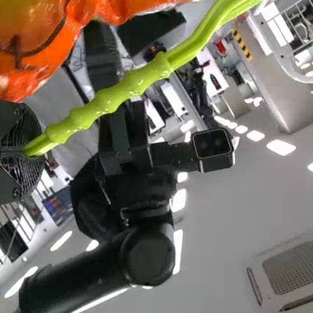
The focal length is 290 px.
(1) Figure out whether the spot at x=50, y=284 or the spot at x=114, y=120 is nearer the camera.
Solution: the spot at x=114, y=120
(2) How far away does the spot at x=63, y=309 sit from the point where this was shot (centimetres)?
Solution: 38.7 centimeters
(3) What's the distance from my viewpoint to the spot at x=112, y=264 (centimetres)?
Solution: 38.8 centimeters
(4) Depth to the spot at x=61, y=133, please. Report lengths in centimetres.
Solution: 17.4 centimeters
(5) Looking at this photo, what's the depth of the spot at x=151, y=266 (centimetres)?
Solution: 38.4 centimeters
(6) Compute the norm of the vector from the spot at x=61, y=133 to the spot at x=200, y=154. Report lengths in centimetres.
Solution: 19.6 centimeters
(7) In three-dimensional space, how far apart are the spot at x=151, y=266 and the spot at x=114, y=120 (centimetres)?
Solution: 20.9 centimeters
